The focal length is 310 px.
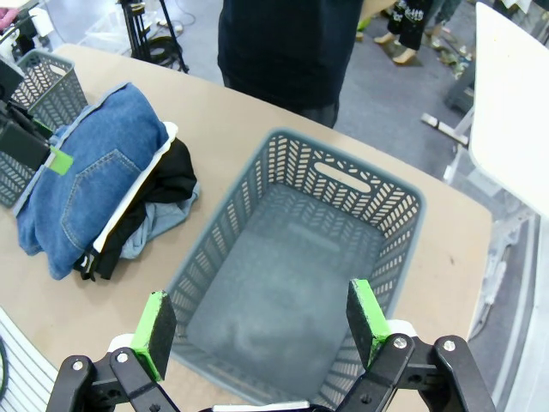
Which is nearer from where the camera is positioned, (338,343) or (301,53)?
(338,343)

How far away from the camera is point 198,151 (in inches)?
20.69

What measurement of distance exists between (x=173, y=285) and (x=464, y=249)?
1.519 feet

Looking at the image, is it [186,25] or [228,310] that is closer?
[228,310]

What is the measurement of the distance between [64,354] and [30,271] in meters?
0.160

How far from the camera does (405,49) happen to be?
6.594ft

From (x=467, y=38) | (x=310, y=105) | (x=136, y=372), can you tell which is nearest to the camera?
(x=136, y=372)

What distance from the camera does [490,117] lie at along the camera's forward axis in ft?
2.080

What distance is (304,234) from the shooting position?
46.4 cm

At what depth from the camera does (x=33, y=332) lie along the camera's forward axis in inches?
14.67

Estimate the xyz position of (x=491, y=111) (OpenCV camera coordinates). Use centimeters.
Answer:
(56.8, -26.7, 64.6)

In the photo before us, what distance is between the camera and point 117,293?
1.363 ft

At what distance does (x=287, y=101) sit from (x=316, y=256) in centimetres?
41.9

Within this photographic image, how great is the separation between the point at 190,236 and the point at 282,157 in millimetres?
181

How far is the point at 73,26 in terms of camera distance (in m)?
2.006

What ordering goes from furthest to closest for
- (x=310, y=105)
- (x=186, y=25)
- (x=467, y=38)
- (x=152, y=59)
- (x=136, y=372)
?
(x=467, y=38) → (x=186, y=25) → (x=152, y=59) → (x=310, y=105) → (x=136, y=372)

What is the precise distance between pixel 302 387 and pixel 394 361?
343 millimetres

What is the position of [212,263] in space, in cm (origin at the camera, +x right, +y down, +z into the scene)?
(-8.0, 6.5, 39.6)

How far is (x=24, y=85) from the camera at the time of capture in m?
0.518

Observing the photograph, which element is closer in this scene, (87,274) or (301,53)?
(87,274)

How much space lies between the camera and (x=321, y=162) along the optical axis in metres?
0.426

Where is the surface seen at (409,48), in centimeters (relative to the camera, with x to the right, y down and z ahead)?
(101.5, -123.4, 195.8)

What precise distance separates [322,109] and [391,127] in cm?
118.1
